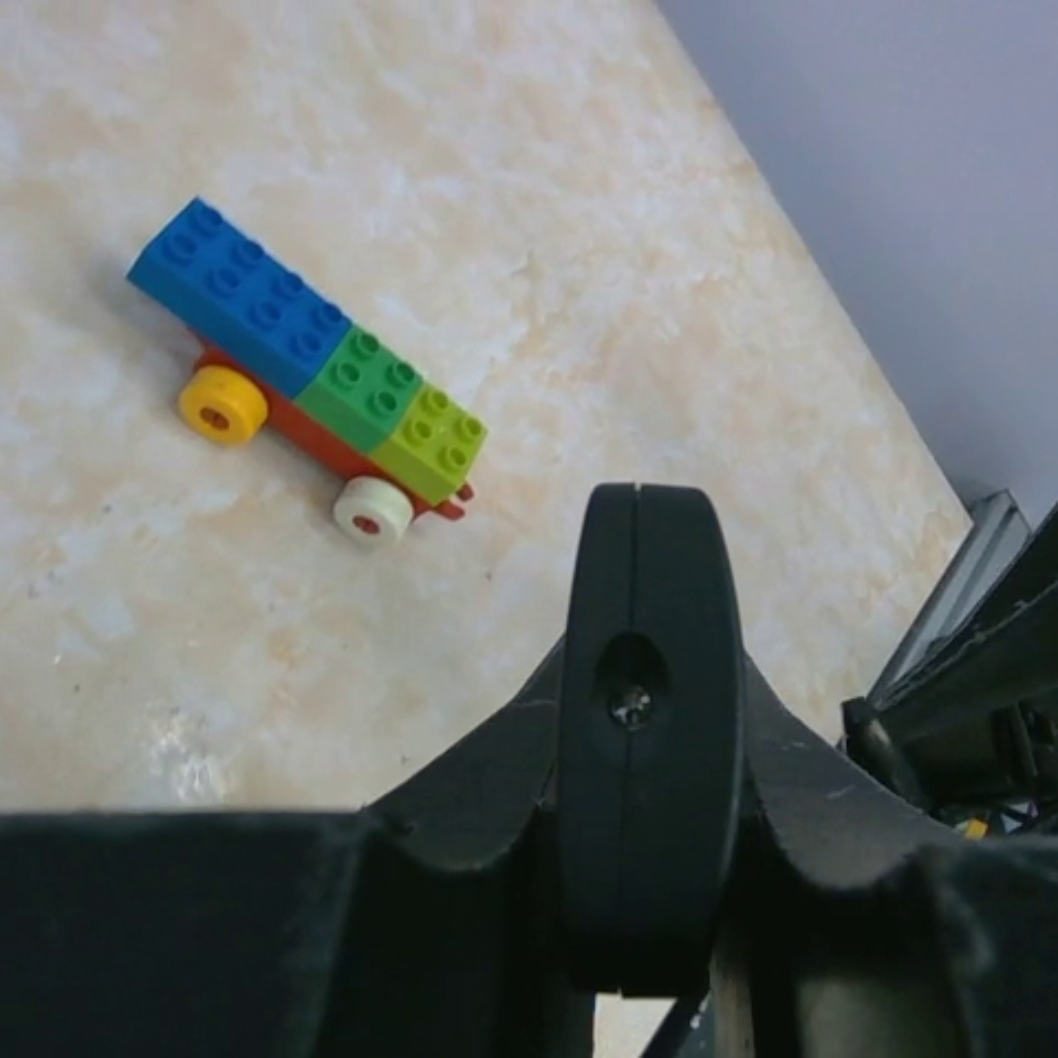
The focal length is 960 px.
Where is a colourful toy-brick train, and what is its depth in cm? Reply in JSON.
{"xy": [294, 369], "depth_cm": 32.2}
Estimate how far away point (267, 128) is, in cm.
40.8
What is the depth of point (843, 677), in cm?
55.2
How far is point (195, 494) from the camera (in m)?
0.330
